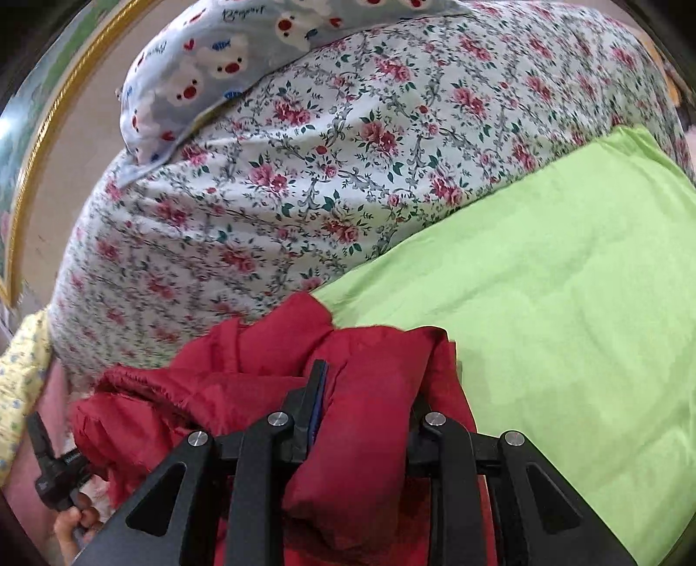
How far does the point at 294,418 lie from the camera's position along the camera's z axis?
0.083 meters

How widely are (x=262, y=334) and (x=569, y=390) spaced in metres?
0.298

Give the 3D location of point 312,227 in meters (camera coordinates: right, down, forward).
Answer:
(-0.050, -0.089, 0.325)

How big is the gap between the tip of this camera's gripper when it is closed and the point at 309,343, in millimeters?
144

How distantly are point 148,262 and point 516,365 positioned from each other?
0.469 meters

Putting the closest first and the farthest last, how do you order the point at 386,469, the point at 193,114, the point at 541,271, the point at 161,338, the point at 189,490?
the point at 189,490 < the point at 386,469 < the point at 541,271 < the point at 193,114 < the point at 161,338

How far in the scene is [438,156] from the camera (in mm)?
302

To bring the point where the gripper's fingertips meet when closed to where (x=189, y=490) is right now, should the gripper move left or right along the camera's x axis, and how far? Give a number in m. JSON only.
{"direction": "left", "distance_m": 0.043}

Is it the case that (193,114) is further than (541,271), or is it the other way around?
(193,114)

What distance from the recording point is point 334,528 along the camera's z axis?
0.057m

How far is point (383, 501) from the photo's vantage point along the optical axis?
0.205 ft

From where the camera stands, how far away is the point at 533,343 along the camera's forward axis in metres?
0.187

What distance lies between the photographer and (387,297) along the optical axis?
0.314 meters

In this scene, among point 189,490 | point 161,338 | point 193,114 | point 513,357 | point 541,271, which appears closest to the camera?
point 189,490

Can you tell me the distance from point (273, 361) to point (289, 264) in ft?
0.474

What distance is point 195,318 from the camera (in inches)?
15.08

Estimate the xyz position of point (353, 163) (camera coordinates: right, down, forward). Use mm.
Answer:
(2, -170, 305)

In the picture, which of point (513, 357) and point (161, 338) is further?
point (161, 338)

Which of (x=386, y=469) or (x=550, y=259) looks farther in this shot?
(x=550, y=259)

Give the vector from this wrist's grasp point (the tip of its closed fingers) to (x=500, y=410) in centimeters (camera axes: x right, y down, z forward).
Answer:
(11.4, 5.0, 4.3)

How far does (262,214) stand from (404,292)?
19.5 cm

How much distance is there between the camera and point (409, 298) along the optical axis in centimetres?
29.3

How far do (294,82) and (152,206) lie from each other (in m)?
0.254

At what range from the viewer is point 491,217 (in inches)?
11.58

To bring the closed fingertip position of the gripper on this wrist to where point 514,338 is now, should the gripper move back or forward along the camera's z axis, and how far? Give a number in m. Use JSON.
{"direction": "forward", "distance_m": 0.070}

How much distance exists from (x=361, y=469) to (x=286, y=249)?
1.015 ft

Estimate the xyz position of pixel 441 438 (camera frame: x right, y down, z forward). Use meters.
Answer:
(0.027, 0.043, 0.071)
